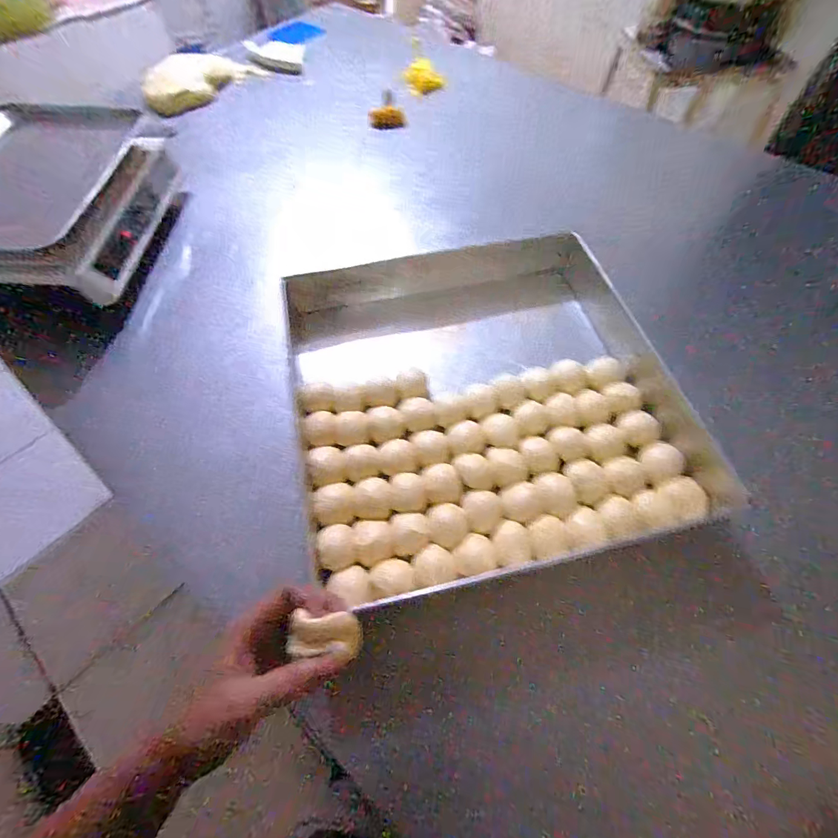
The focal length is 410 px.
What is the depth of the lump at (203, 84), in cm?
85.4
